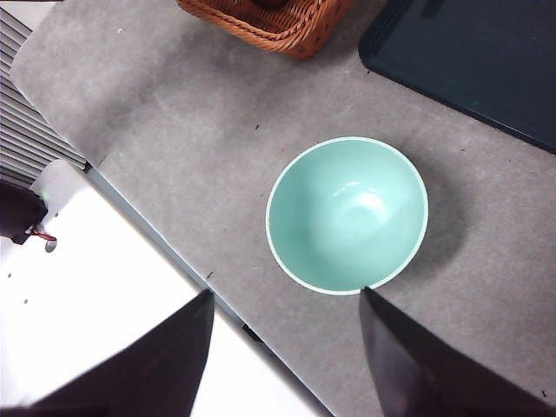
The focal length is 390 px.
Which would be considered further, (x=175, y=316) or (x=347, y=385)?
(x=347, y=385)

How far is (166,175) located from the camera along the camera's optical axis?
434mm

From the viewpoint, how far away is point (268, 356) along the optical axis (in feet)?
1.080

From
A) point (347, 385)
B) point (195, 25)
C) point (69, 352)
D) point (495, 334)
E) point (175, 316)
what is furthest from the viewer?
point (195, 25)

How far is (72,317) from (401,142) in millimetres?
379

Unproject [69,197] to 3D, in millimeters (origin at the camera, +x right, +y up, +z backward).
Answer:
(-265, 12, -483)

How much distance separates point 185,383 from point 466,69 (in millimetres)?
338

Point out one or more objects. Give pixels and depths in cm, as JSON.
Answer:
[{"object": "bowl", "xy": [347, 213], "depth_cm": 33.6}, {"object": "tray", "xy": [469, 61], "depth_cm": 33.6}]

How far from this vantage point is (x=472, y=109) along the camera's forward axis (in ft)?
1.051

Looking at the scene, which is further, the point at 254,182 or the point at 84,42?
the point at 84,42

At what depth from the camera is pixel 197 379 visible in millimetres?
107

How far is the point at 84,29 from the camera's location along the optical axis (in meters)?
0.586

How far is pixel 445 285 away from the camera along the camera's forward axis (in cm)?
29.5

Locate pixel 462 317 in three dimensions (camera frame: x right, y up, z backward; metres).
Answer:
(0.128, -0.079, -0.283)

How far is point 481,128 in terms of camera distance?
0.318 meters

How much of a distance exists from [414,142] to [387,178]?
55 millimetres

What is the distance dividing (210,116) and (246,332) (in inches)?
9.23

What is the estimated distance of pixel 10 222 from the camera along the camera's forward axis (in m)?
0.472
